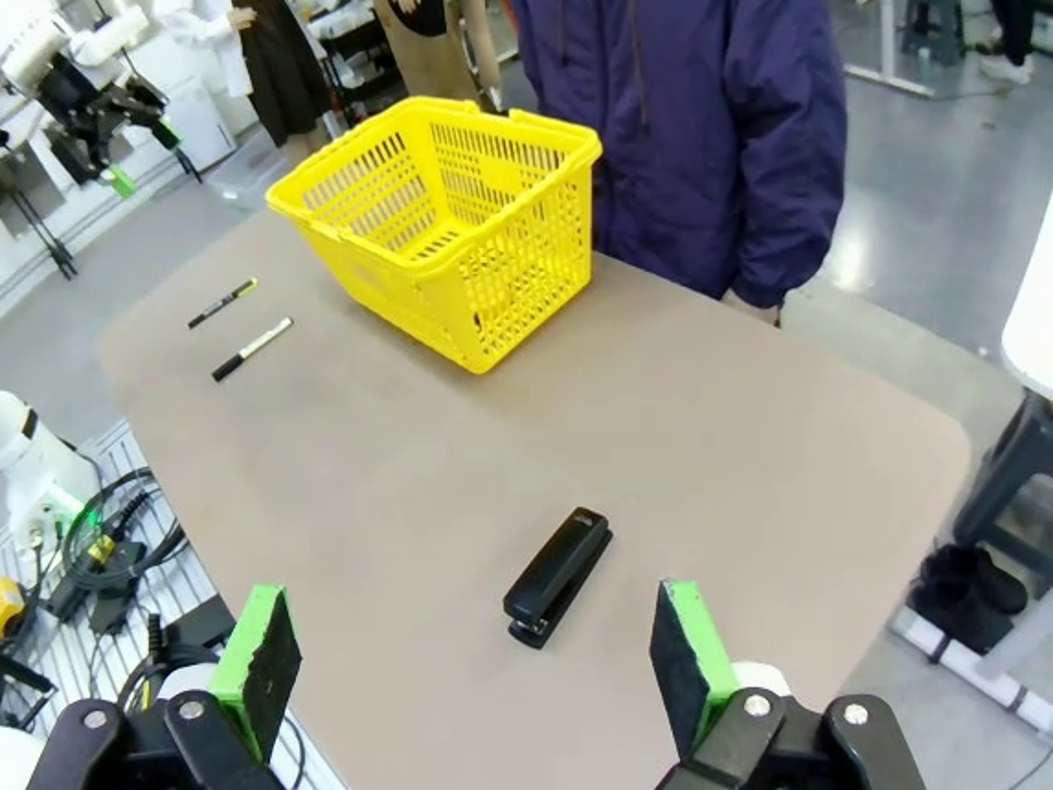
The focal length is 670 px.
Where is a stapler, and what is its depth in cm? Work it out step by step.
Position in the image: (557, 577)
Opposite edges: (514, 636), (594, 510)
Size in pixels = √((594 − 514)² + (636 − 510)²) = 149 px
Real size ≈ 12.2 cm
Depth = focal length × real size / size in pixels = 670 × 12.2 / 149 = 54.9 cm
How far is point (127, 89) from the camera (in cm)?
58.6
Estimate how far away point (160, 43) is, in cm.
347.0
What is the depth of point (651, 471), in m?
0.586
